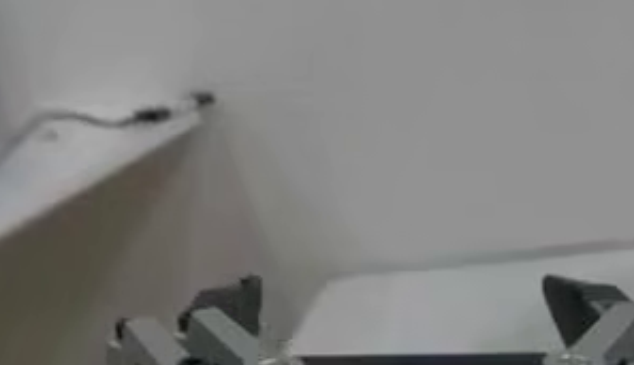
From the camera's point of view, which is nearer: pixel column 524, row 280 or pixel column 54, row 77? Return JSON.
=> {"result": "pixel column 524, row 280"}
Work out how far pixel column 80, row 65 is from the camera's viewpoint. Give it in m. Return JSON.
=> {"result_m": 0.812}
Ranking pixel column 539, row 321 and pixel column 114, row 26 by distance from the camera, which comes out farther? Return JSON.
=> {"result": "pixel column 114, row 26"}
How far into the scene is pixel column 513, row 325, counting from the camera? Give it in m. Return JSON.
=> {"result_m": 0.590}
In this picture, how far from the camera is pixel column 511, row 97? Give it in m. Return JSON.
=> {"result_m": 0.660}
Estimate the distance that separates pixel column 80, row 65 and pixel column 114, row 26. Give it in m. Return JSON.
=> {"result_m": 0.068}
